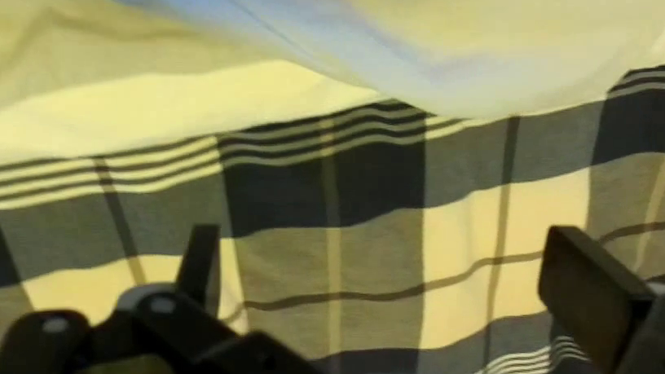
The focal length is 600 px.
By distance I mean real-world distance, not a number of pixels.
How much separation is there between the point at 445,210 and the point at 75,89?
0.305m

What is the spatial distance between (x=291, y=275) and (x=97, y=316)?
151mm

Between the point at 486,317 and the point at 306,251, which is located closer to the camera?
the point at 306,251

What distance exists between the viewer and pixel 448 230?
49.8 cm

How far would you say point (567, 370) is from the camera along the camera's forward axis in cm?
64.6

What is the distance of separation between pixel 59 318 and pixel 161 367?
0.021m

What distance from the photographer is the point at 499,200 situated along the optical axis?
507mm

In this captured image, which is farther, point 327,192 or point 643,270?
point 643,270

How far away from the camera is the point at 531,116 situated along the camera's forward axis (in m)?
0.475

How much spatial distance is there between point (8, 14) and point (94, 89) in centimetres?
5.0

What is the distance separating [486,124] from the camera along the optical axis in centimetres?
46.0

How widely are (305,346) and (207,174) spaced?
206mm

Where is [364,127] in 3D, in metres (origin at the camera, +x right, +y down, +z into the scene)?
(0.022, -0.041, 0.421)

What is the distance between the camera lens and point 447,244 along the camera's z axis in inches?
19.88

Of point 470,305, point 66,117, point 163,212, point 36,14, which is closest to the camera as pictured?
point 36,14

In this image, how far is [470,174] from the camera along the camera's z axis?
0.479 m

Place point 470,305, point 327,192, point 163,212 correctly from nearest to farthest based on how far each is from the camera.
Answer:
1. point 163,212
2. point 327,192
3. point 470,305

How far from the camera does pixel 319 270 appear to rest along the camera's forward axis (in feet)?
1.575

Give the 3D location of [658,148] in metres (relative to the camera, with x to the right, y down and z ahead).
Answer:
(0.265, -0.032, 0.525)

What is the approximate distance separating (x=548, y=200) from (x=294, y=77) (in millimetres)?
310

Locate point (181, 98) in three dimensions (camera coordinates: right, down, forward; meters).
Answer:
(-0.073, -0.043, 0.282)

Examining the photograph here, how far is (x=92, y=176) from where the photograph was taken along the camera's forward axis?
372mm

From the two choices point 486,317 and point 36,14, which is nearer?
point 36,14
